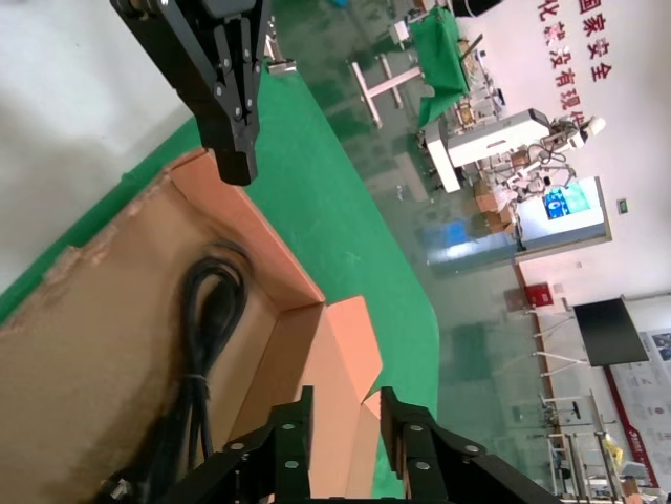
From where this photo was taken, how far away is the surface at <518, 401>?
4.35 m
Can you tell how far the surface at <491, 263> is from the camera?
5.40 m
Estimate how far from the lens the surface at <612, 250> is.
5.85 m
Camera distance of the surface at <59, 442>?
0.22 m
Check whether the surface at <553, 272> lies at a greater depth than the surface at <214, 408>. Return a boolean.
true
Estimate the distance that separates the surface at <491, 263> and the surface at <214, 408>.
5.51 m
